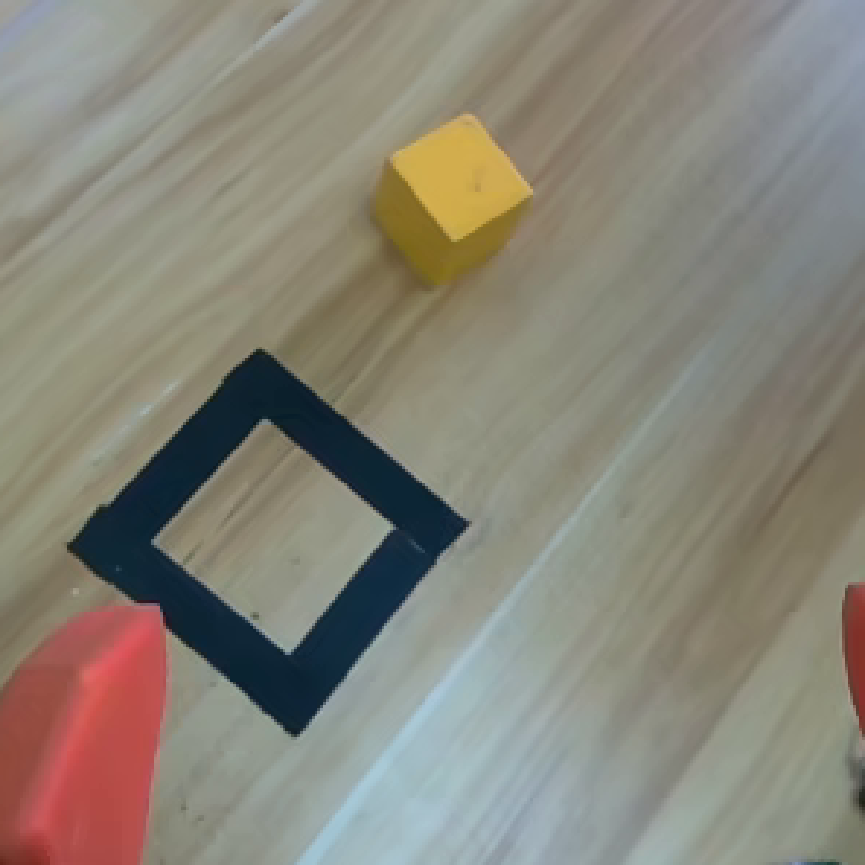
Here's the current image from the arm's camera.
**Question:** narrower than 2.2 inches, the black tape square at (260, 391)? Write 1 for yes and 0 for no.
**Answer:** 0

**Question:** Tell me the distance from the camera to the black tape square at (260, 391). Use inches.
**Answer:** approximately 16.6 inches

